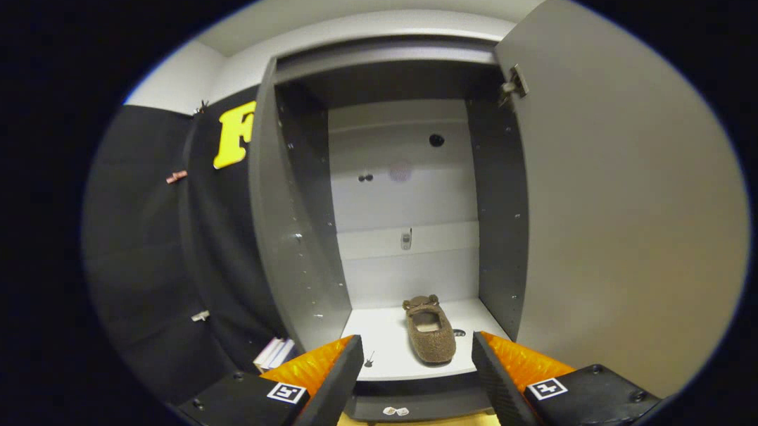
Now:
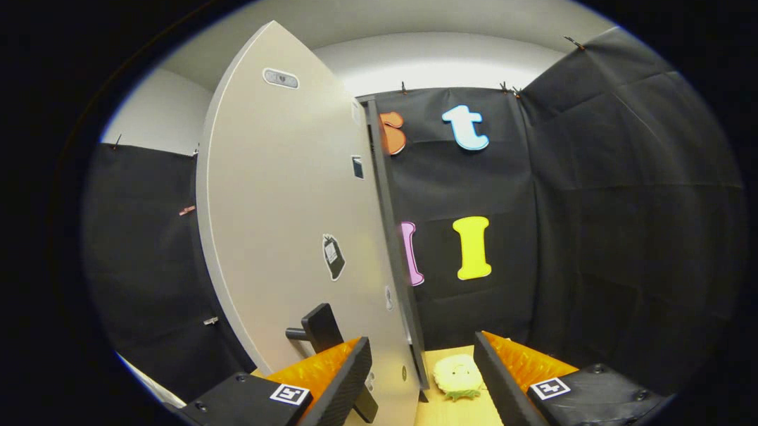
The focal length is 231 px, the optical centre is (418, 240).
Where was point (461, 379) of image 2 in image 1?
hidden
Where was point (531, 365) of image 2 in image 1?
on the gripper
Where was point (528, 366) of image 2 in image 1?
on the gripper
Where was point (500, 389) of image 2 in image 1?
on the gripper
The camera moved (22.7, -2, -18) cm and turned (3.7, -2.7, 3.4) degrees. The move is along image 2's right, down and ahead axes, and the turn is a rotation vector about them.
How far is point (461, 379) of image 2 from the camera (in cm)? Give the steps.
Same point in image 1: hidden, so can't triangulate
Estimated depth ≈ 54.0 cm
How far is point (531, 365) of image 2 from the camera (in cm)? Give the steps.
Same point in image 1: it moves with the camera, so can't triangulate
Estimated depth ≈ 9.1 cm
